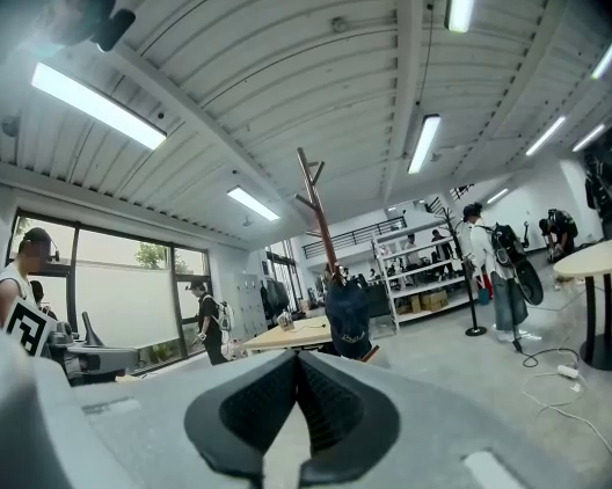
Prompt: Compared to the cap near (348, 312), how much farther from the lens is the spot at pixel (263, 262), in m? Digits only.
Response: 4.43

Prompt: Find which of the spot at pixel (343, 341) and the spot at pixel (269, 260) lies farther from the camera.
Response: spot at pixel (269, 260)

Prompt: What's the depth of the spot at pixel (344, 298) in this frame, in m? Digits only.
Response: 0.49

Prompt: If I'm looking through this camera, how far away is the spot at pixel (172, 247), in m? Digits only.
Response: 2.78

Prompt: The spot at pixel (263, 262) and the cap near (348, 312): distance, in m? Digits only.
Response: 4.63

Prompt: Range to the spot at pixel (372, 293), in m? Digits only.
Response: 2.82

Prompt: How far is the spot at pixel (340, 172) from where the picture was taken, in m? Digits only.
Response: 2.78

